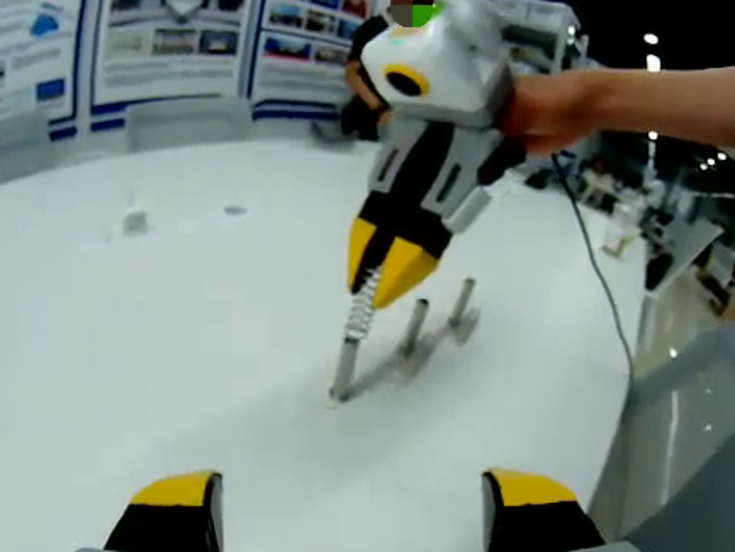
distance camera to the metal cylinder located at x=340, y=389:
265mm
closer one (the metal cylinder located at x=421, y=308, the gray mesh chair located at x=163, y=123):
The metal cylinder
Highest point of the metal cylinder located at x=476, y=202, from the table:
172mm
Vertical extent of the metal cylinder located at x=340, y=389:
56mm
